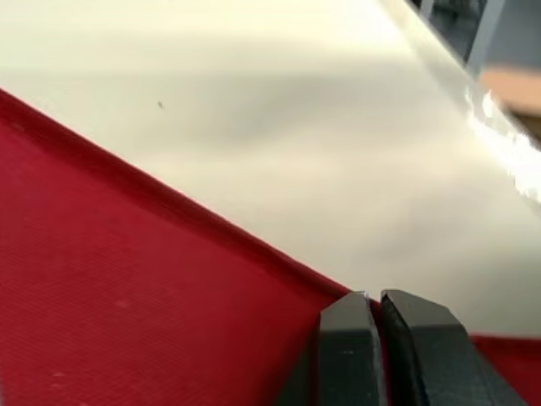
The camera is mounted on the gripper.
Looking at this photo, what's the depth of pixel (193, 327)?
96 mm
Next, the distance between pixel (193, 327) and pixel (118, 396).
16 mm
Estimate how far pixel (238, 155) lies from pixel (429, 48) in the physical scene.
167 mm
Can you tell how far pixel (269, 154) is from the camera?
222 mm
What's the distance to pixel (441, 277) from the camera position?
173 mm
pixel (238, 155) or pixel (429, 48) nearer to camera
pixel (238, 155)
